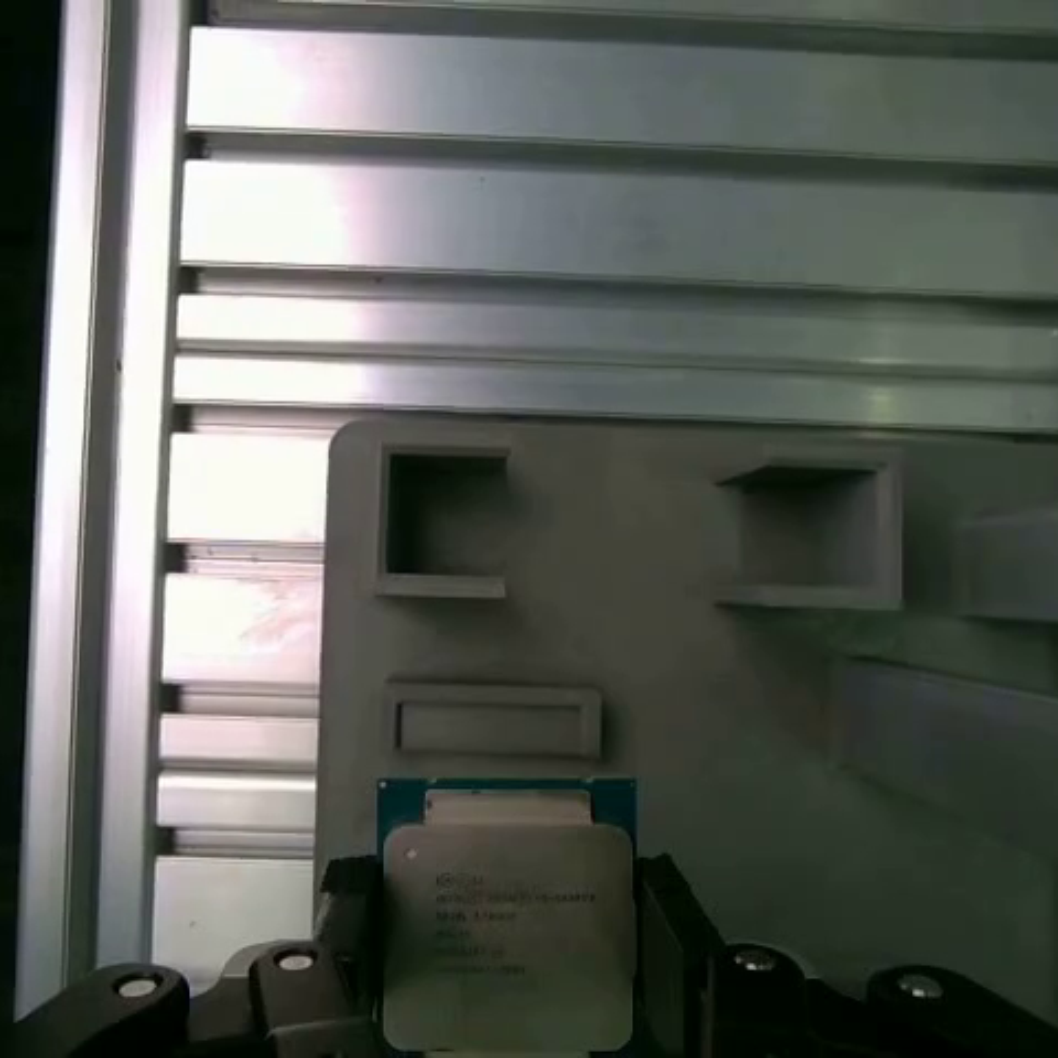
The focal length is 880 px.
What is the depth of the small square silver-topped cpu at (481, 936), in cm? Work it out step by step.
Real span ≈ 4.1 cm
Edge pixels: (386, 936), (635, 936)
Apparent span = 635 - 386 = 249 px
Distance from the camera = focal length × real span / apparent span = 880 × 4.1 / 249 = 14.5 cm
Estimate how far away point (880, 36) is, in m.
0.256
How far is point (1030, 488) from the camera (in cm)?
24.7
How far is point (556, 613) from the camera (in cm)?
24.2
